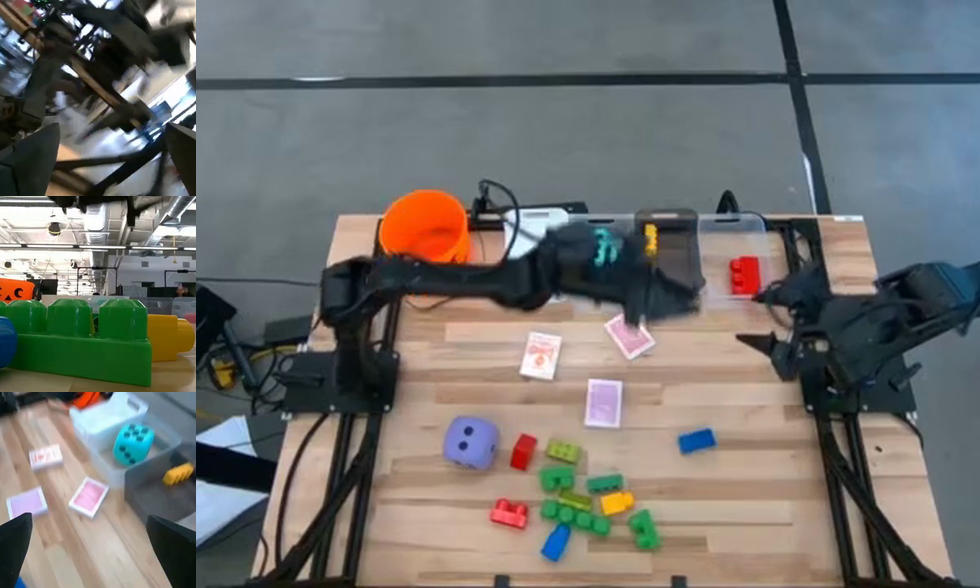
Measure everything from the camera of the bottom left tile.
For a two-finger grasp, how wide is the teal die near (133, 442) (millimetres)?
Best guess: 83 millimeters.

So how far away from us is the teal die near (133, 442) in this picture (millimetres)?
It's roughly 413 millimeters from the lens.

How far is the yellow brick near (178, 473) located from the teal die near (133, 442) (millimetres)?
Roughly 130 millimeters in a straight line.

